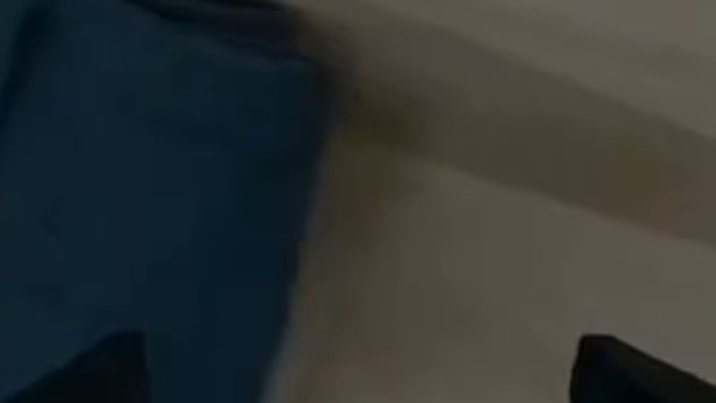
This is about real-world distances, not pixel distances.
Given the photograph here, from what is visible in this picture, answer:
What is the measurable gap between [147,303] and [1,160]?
4.7cm

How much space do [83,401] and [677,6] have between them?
129 mm

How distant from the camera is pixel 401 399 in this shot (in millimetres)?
174

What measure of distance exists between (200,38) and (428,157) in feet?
0.17

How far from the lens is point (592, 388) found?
0.338 feet

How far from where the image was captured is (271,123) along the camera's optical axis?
17.4cm

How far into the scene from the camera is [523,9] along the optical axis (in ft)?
0.55

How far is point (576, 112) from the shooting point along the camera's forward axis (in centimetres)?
16.6

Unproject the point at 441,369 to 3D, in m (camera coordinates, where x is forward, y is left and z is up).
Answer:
(0.172, -0.016, -0.033)

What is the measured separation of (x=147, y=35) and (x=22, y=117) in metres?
0.04

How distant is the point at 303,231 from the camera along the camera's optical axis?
17.7 cm

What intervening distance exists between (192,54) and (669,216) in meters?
0.10

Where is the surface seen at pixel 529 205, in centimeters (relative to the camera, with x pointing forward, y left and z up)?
(16.8, -3.2, -0.1)

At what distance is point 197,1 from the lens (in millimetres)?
180

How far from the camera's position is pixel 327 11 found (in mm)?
177

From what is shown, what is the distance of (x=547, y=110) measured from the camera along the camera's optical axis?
6.58 inches

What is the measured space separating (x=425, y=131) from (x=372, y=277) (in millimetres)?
31

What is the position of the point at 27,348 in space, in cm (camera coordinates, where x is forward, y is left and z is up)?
(18.6, 7.4, -3.3)
